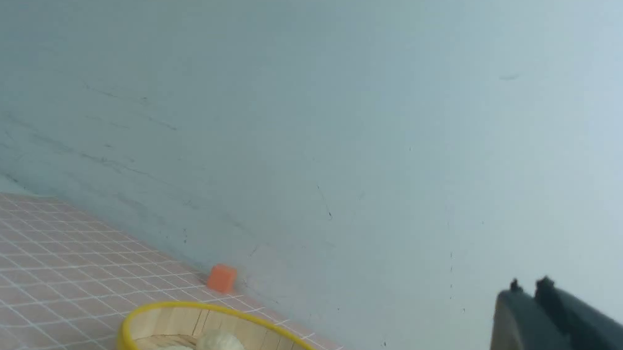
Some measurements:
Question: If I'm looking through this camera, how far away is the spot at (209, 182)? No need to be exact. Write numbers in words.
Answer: nine hundred forty-four millimetres

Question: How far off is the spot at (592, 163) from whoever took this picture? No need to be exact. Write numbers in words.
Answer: seven hundred five millimetres

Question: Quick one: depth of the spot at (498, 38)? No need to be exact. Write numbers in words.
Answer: seven hundred fifty-six millimetres

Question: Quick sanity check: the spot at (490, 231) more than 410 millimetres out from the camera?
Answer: yes

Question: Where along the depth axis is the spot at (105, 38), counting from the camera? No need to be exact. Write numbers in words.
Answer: one thousand thirty-nine millimetres

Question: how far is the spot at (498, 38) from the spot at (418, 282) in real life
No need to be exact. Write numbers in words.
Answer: three hundred forty-eight millimetres

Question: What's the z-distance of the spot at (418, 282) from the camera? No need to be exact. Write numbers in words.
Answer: seven hundred eighty-eight millimetres

